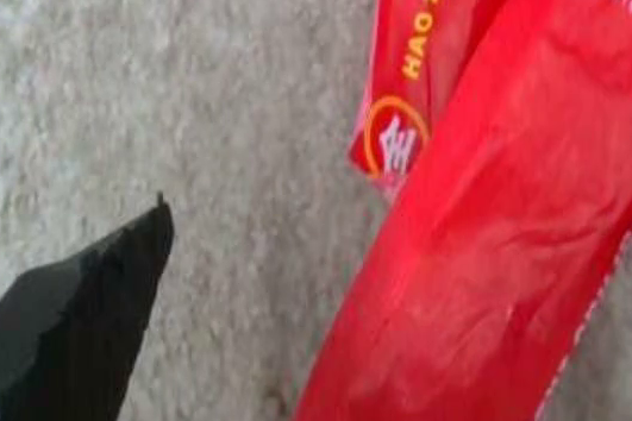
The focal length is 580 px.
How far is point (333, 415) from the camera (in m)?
0.115
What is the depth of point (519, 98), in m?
0.115
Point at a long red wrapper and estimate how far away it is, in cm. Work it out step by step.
Location: (590, 75)
Edges: (432, 141), (626, 237)
Size in pixels = sqrt((626 - 432)^2 + (237 - 141)^2) = 216 px
Actual size ≈ 4.2 cm
Distance = focal length * actual size / size in pixels = 580 * 4.2 / 216 = 11.3 cm
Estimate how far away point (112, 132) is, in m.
0.177
